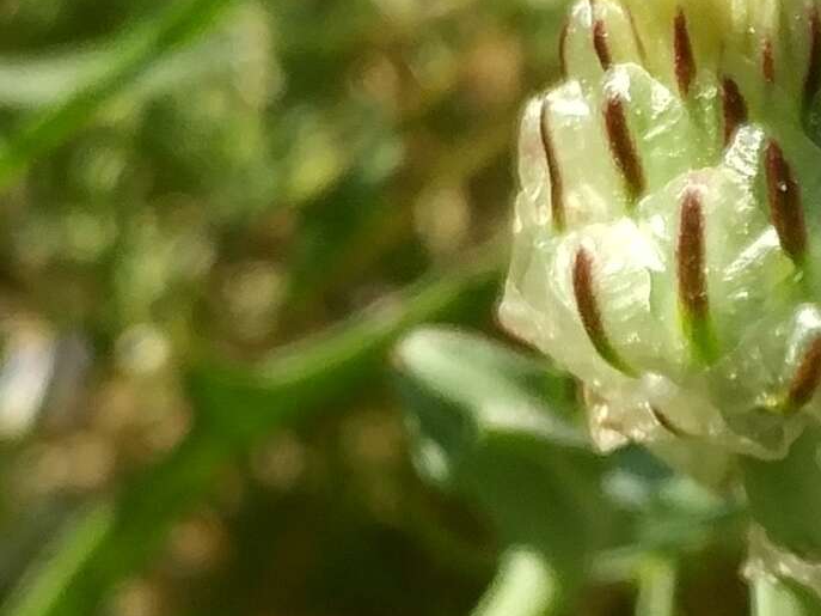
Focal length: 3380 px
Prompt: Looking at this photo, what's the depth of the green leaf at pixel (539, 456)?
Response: 143 millimeters

